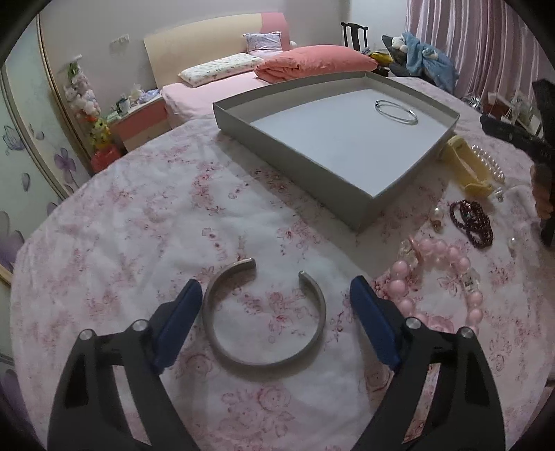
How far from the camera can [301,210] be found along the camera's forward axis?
152mm

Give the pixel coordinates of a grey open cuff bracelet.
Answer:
(267, 364)

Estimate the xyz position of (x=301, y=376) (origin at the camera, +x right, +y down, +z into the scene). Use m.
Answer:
(0.013, 0.077, 0.089)

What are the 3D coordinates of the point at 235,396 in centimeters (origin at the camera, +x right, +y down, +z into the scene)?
(-2.1, 8.8, 8.3)

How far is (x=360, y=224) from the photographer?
13.0 cm

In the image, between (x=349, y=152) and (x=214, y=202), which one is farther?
(x=349, y=152)

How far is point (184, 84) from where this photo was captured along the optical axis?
1.346 meters

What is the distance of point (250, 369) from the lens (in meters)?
0.092

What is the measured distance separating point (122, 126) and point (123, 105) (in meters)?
0.204

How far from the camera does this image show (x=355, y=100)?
0.279 metres

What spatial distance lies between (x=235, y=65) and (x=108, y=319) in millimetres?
1815

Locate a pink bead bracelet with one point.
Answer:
[447, 278]

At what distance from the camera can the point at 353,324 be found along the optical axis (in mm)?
104

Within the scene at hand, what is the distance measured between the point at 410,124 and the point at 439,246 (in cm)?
21.2

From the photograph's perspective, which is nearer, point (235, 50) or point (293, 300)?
point (293, 300)

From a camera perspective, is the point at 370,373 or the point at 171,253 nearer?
the point at 370,373

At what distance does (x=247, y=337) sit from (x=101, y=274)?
0.130 m

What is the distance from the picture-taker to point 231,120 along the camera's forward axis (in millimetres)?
194

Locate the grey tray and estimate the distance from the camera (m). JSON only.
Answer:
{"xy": [305, 163], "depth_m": 0.140}

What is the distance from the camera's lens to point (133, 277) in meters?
0.125
